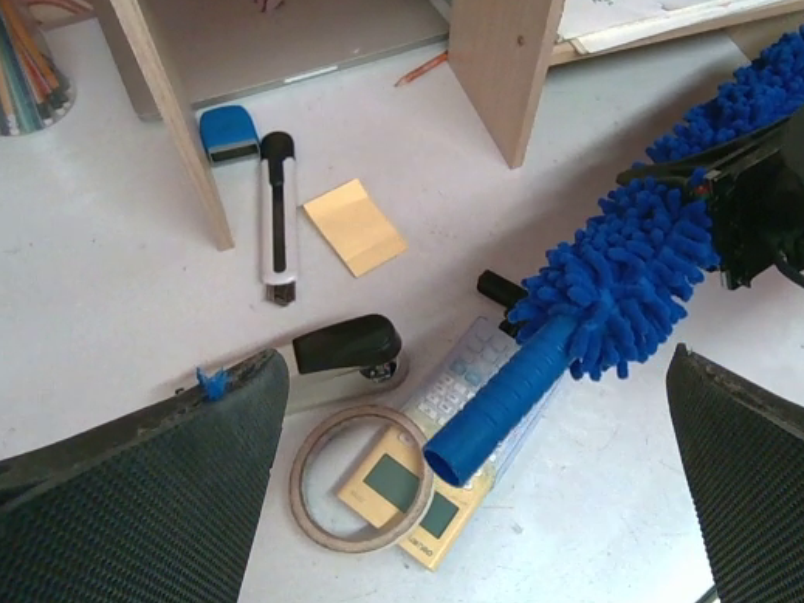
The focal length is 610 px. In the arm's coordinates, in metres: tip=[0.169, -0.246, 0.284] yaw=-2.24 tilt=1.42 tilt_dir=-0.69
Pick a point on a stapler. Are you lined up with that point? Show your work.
Stapler: pixel (350, 358)
Spot straight below the gripper: (426, 538)
Gap right in the picture ≈ -0.054 m
Gap up in the picture ≈ 0.101 m
Picture right, in the arm's axes = (cos(yaw), sin(yaw)) = (cos(-2.24), sin(-2.24)) = (-0.620, -0.784)
Picture up, in the arm's axes = (-sin(yaw), cos(yaw)) = (0.784, -0.620)
Move = gap right · picture right + gap up · picture up = -0.054 · (-0.620, -0.784) + 0.101 · (0.784, -0.620) = (0.113, -0.020) m
New position = tip + move = (0.169, -0.246) + (0.113, -0.020) = (0.282, -0.266) m
Length of the move = √(0.113² + (-0.020)²) = 0.115 m
Lined up (within 0.02 m)? 0.115 ≥ 0.02, so no
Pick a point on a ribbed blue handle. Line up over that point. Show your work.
Ribbed blue handle: pixel (471, 436)
Spot straight below the gripper: (426, 538)
Gap right in the picture ≈ 0.011 m
Gap up in the picture ≈ 0.019 m
Picture right, in the arm's axes = (cos(yaw), sin(yaw)) = (cos(-2.24), sin(-2.24)) = (-0.620, -0.784)
Picture up, in the arm's axes = (-sin(yaw), cos(yaw)) = (0.784, -0.620)
Move = gap right · picture right + gap up · picture up = 0.011 · (-0.620, -0.784) + 0.019 · (0.784, -0.620) = (0.008, -0.020) m
New position = tip + move = (0.169, -0.246) + (0.008, -0.020) = (0.177, -0.266) m
Length of the move = √(0.008² + (-0.020)²) = 0.022 m
Already lined up (within 0.02 m)? 0.022 ≥ 0.02, so no
